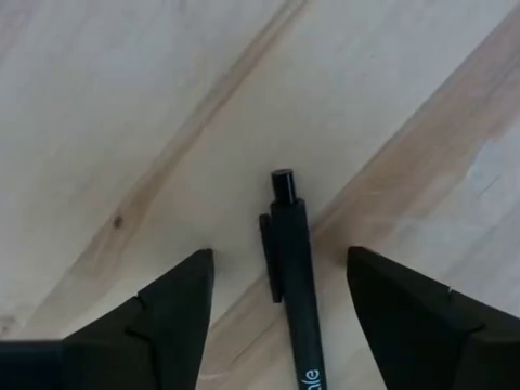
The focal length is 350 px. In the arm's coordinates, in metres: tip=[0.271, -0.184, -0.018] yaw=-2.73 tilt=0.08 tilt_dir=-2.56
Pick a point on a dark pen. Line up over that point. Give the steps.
Dark pen: at (290, 284)
Spot straight below the gripper: (276, 260)
Offset right in the image ≈ 0.002 m
Offset up in the image ≈ -0.002 m
Image right, in the arm's axes = (cos(yaw), sin(yaw)) = (cos(-2.73), sin(-2.73)) = (-0.916, -0.400)
Image up, in the arm's axes = (-sin(yaw), cos(yaw)) = (0.400, -0.916)
Move = offset right × image right + offset up × image up = 0.002 × (-0.916, -0.400) + (-0.002) × (0.400, -0.916) = (-0.003, 0.001) m
Goal = tip + move = (0.271, -0.184) + (-0.003, 0.001) = (0.268, -0.183) m
Length of the move = √((-0.003)² + 0.001²) = 0.003 m
Lined up before moving (within 0.02 m)? 0.003 < 0.02, so yes
